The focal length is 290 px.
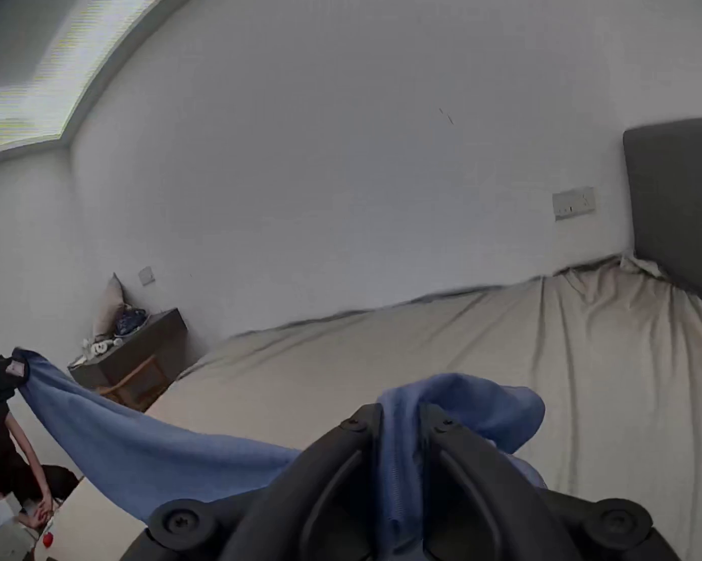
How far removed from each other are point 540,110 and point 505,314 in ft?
2.355

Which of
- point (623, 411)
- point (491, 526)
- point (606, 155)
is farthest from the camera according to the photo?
point (606, 155)

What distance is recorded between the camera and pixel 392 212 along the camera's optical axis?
3.314 feet

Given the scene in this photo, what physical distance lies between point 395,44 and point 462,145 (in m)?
0.450

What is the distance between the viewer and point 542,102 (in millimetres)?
706

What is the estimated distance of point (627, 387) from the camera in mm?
334

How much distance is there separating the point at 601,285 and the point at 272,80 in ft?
4.635

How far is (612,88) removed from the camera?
571 mm

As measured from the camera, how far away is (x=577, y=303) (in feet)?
2.135

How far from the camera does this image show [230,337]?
1.454 metres

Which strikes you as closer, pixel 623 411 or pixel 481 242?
pixel 623 411

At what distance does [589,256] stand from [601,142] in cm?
44.0

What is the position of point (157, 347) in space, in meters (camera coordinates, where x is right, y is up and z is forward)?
(-1.073, -0.345, 1.337)

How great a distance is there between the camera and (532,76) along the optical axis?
682mm

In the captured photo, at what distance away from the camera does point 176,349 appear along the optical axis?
1.558 metres

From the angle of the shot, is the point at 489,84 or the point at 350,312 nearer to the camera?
the point at 489,84

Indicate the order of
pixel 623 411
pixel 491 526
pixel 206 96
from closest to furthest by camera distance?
1. pixel 491 526
2. pixel 623 411
3. pixel 206 96

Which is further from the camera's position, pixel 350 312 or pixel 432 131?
pixel 350 312

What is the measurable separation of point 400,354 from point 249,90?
45.88 inches

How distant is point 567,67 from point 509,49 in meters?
0.221

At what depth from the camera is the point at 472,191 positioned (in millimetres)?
900

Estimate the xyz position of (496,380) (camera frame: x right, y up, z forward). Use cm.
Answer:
(30.6, -21.5, 53.4)

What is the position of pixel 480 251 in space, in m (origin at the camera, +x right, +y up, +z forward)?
(0.464, 0.109, 0.961)
